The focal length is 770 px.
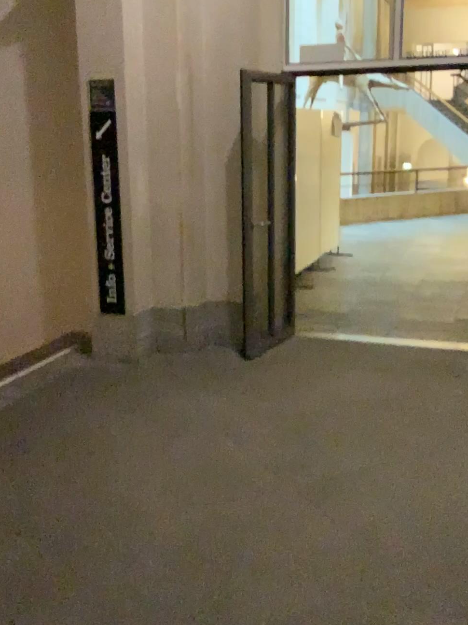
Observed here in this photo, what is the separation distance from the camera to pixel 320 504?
3660mm

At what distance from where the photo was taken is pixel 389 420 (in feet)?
15.2

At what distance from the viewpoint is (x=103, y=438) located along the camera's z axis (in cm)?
443

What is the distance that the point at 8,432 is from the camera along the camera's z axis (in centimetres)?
454

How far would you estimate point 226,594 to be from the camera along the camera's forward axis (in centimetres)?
296

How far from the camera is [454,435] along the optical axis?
442 centimetres

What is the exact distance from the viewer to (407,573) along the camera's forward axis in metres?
3.10

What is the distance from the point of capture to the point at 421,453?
419cm

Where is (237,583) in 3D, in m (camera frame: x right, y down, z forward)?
(0.01, 1.06, 3.03)

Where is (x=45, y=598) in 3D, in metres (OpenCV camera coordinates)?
(-0.72, 1.09, 2.96)

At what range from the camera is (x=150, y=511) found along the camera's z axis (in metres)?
3.59
